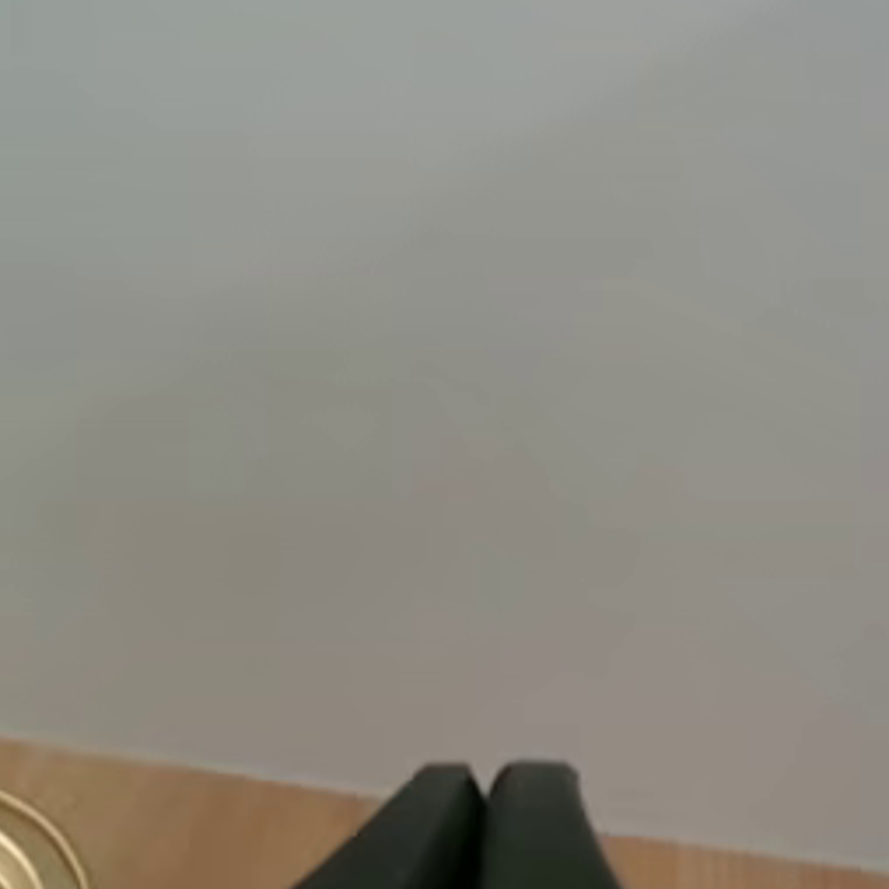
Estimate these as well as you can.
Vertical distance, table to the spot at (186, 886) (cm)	0
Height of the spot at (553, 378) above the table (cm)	18
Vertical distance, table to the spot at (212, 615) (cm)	7
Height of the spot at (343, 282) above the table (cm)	21
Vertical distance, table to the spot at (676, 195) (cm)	25
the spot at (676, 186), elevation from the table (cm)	26
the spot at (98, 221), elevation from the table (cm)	22
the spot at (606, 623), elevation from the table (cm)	9
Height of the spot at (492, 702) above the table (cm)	5
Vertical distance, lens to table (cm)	33
